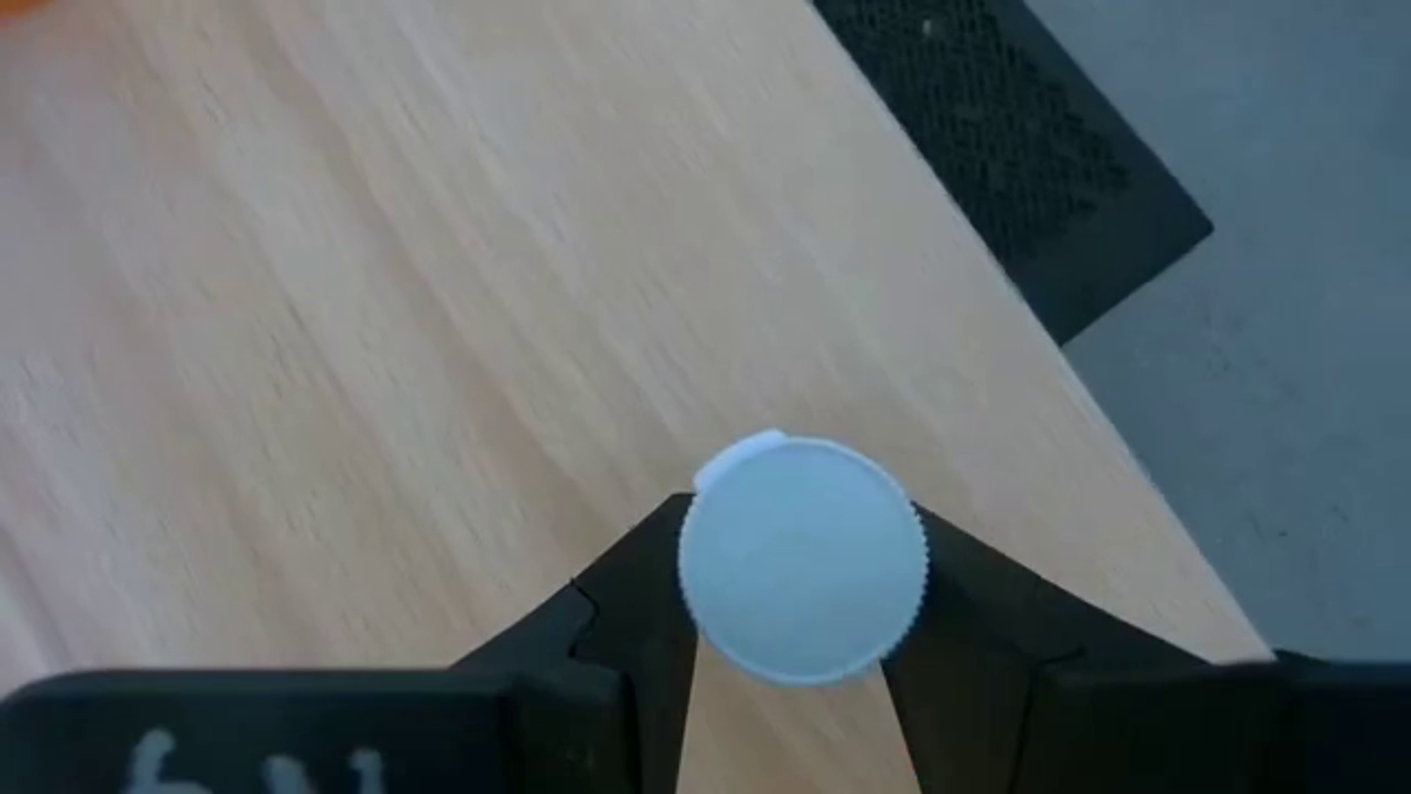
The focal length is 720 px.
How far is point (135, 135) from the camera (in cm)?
15.0
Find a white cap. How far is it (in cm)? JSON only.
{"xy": [799, 559], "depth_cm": 7.6}
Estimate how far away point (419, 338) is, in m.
0.144
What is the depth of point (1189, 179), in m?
1.098
